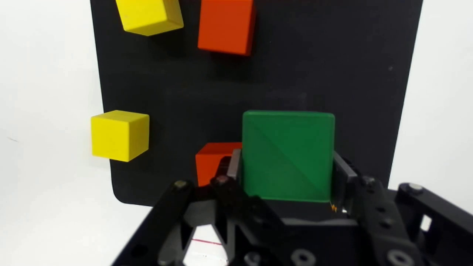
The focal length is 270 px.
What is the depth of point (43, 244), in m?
0.45
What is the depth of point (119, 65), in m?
0.34
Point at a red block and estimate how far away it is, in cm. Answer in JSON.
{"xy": [227, 15], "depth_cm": 25.5}
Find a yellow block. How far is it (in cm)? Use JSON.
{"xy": [120, 126], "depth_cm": 30.4}
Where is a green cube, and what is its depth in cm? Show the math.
Pixel: (288, 137)
Edges: (242, 153), (332, 157)
Apparent size = √((332 − 242)² + (157 − 153)²) = 90 px
Physical size ≈ 5.1 cm
Distance = focal length × physical size / apparent size = 270 × 5.1 / 90 = 15.3 cm
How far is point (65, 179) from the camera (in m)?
0.41
